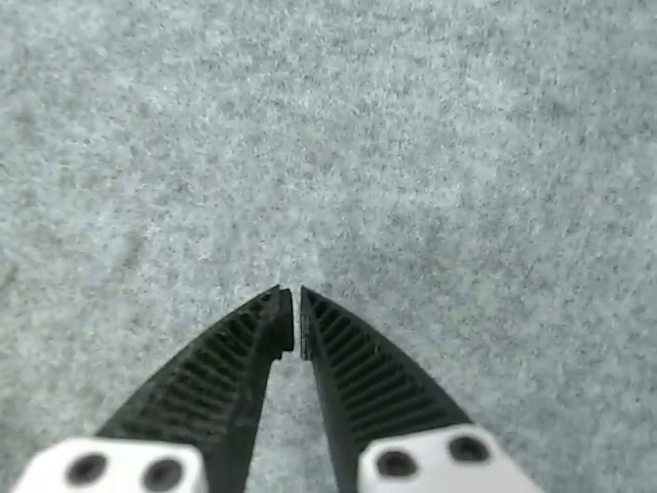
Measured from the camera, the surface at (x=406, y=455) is 3 inches away.
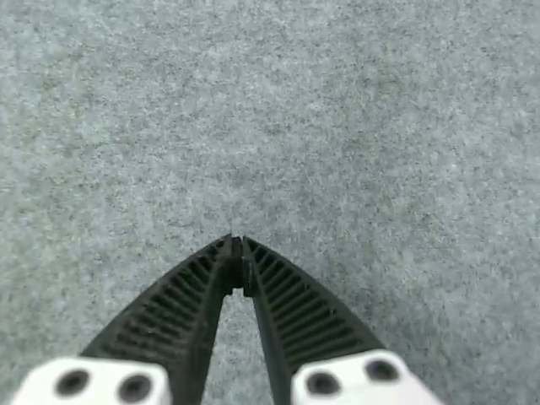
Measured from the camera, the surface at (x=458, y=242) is 7 inches away.
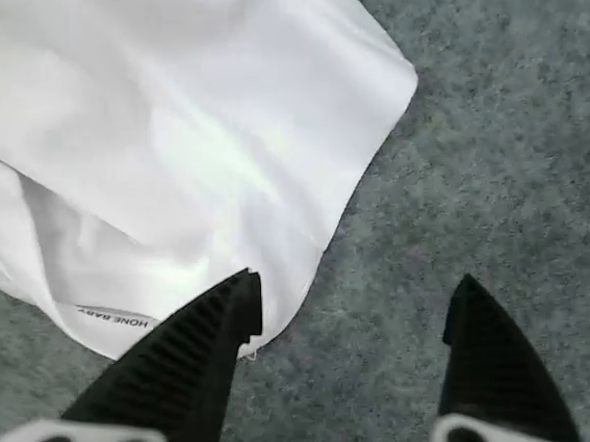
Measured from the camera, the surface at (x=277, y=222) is 8 inches away.
